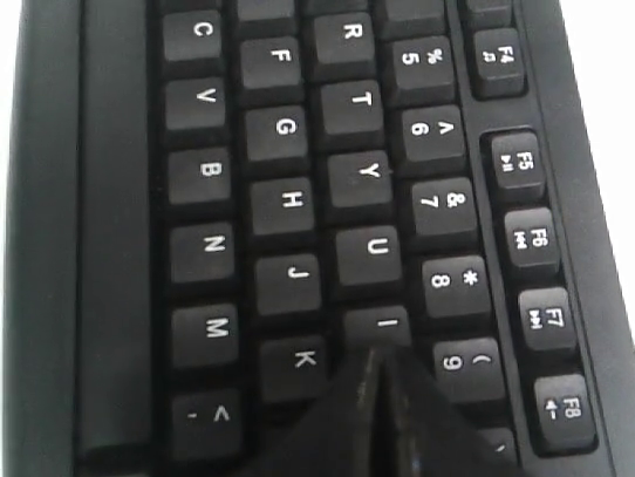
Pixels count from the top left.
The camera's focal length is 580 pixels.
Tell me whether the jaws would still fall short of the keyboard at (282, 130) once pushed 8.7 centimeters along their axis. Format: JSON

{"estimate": false}

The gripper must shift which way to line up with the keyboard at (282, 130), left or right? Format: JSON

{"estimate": "left"}

